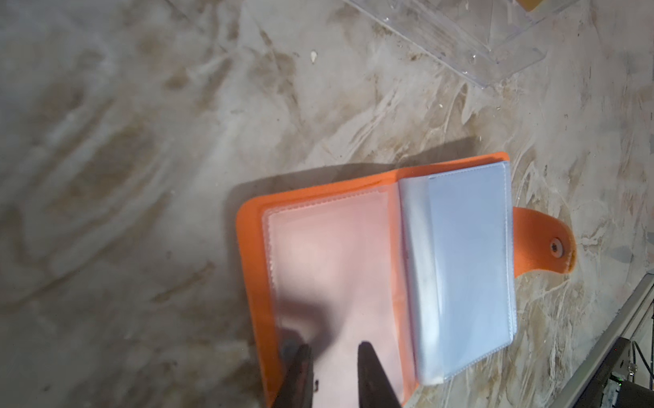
<question>From where this photo was taken, how far away is pixel <78, 236>? In millimeters, please. Digits only.</question>
<answer>71</answer>
<question>farther from camera: pixel <357, 125> or pixel <435, 120>?</question>
<answer>pixel <435, 120></answer>
<question>Depth reading at pixel <388, 406>? In millimeters, please. Digits only.</question>
<answer>65</answer>
<question>What's farther from the viewpoint: pixel <537, 181> or pixel <604, 240>?</question>
<answer>pixel <604, 240></answer>
<question>How far are pixel <604, 240> and pixel <537, 181> from each other? In millimeters, please. Digits only.</question>
<answer>193</answer>
<question>Estimate the distance between the camera and pixel <525, 80>. In millimeters, please. Digits only.</question>
<answer>190</answer>
<question>distance between pixel <388, 406> and pixel <357, 125>? In millimeters, please. Digits only.</question>
<answer>92</answer>
